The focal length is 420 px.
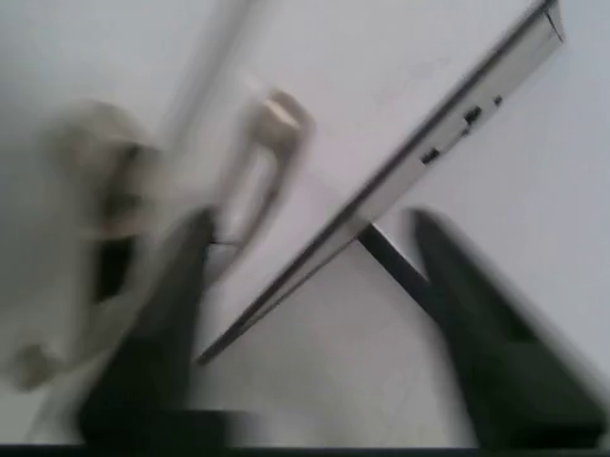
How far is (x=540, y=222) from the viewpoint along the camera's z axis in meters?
1.038

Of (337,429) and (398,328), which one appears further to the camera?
(398,328)

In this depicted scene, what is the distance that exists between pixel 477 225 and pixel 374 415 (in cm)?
55.1

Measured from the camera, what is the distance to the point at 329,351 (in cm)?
102.4

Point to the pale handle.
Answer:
[273,128]

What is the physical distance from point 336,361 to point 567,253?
612mm

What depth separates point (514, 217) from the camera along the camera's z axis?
1.065 meters

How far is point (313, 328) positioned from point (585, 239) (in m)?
0.672

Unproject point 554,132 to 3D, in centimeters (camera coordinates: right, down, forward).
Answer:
(57.3, -22.1, 98.5)

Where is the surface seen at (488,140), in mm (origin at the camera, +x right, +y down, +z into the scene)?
(455, -220, 1060)

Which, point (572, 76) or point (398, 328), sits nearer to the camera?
point (572, 76)

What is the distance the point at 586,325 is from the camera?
3.371ft

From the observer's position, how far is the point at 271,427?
837 millimetres

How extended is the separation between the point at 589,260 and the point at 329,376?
0.666m

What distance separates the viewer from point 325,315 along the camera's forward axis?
1.085m

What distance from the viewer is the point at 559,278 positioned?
3.407 ft

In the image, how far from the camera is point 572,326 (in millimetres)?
1043
